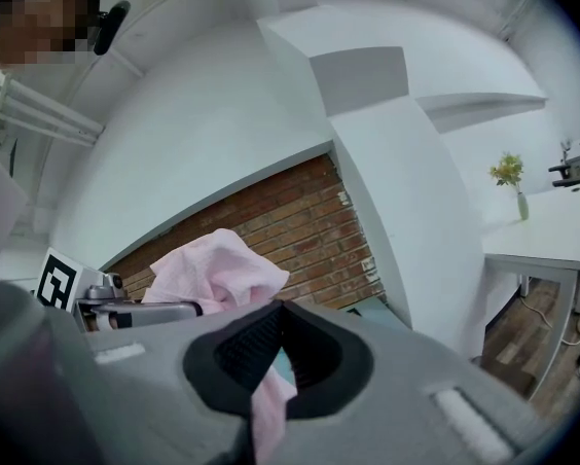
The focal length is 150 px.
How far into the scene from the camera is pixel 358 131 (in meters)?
0.46

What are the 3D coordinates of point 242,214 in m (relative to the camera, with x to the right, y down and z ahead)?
(-0.223, -0.084, 0.700)

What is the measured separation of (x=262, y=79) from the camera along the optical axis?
1.807ft

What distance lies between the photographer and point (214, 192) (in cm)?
57.3

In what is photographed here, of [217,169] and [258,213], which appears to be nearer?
[217,169]

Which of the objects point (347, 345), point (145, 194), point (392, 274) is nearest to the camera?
point (347, 345)

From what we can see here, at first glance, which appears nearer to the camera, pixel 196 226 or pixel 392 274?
pixel 392 274

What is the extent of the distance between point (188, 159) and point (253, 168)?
336 mm

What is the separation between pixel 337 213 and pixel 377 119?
1.314 feet

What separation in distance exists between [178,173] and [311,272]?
0.76 m

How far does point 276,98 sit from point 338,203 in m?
0.54

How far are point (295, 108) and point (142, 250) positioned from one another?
120.6 centimetres

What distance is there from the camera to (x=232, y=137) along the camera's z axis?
0.56 metres

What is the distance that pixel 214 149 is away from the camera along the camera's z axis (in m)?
0.57

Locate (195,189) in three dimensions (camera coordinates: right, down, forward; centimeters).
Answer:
(-39.9, -18.0, 57.9)

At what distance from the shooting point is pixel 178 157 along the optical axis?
592mm

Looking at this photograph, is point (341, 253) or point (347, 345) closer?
point (347, 345)

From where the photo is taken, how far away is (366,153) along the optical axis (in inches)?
17.88

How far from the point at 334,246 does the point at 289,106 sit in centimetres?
62.8

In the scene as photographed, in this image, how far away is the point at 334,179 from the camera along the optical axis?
2.152 feet

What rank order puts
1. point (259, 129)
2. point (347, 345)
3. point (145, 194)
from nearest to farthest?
point (347, 345) < point (259, 129) < point (145, 194)

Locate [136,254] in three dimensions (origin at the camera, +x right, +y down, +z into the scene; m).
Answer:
(-1.042, 0.167, 0.782)

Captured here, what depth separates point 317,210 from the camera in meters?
0.67
